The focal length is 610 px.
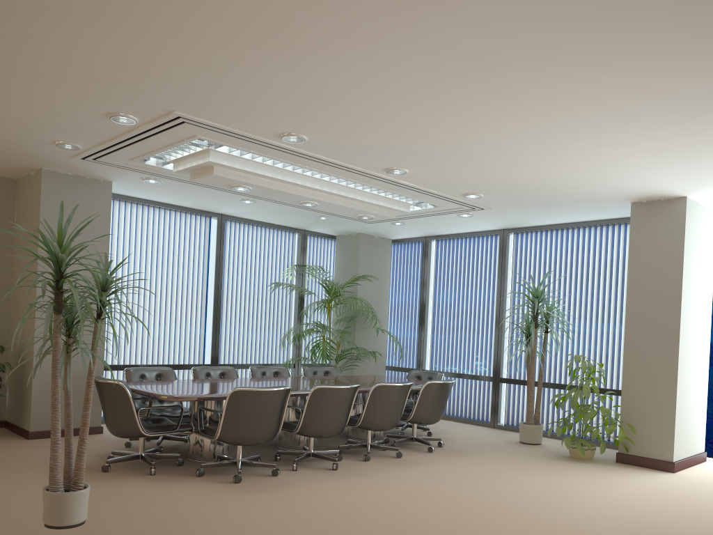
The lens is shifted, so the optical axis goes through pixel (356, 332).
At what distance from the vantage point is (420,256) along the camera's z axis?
10.7m

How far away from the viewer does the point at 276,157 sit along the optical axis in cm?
599

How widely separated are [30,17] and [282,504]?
11.9ft

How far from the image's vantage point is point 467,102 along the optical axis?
433cm

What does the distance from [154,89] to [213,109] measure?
1.60 feet

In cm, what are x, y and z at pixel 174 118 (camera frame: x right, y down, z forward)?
(-147, -173, 495)

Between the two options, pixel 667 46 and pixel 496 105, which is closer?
pixel 667 46

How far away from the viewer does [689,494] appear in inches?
228

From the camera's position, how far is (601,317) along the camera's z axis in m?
8.39

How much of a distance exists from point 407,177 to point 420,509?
3.45m

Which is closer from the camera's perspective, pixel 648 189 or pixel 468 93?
pixel 468 93

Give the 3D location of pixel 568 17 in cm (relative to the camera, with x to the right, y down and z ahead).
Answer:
(108, -160, 311)

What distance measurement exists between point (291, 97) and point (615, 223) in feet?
17.8

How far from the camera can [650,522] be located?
4850 millimetres

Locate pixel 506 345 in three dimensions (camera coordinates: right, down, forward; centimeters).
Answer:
(230, 20, 942)

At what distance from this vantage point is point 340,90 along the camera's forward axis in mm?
4226

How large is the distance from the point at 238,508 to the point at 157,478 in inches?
45.9

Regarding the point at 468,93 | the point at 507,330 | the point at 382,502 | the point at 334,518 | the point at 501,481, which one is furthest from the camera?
the point at 507,330

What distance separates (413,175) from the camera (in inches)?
252

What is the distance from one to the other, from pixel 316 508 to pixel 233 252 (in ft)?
18.7

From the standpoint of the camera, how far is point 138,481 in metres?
5.34

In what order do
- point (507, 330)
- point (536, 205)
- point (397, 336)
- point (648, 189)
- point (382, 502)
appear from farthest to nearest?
point (397, 336), point (507, 330), point (536, 205), point (648, 189), point (382, 502)

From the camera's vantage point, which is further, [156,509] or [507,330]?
[507,330]
